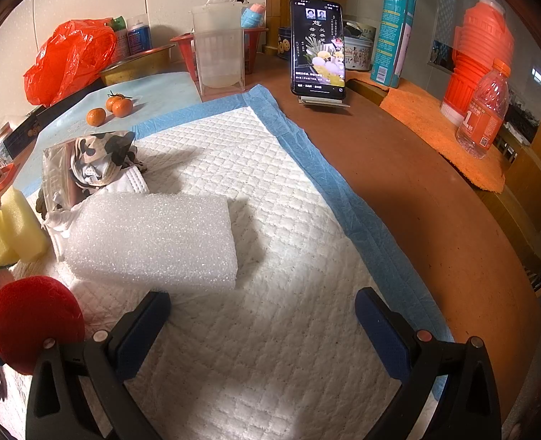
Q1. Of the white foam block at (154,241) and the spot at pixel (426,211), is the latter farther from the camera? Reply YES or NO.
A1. YES.

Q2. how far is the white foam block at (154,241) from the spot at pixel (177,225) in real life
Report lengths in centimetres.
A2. 1.5

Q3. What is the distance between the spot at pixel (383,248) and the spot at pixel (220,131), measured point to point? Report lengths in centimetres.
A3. 18.3

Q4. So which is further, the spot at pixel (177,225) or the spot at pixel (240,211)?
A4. spot at pixel (240,211)

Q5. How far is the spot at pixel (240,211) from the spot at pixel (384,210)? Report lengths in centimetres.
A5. 10.9

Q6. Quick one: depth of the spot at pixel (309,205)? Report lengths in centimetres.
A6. 15.0

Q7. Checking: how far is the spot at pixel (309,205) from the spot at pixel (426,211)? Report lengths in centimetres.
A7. 10.9

